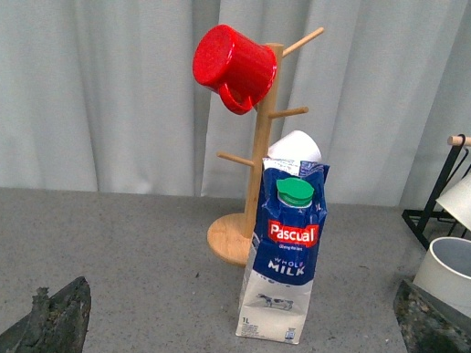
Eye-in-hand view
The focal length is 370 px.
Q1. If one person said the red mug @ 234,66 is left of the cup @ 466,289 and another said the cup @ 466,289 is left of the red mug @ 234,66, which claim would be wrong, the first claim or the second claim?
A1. the second claim

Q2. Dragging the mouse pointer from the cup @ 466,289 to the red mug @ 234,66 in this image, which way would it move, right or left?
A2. left

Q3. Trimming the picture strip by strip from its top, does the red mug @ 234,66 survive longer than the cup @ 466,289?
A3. no

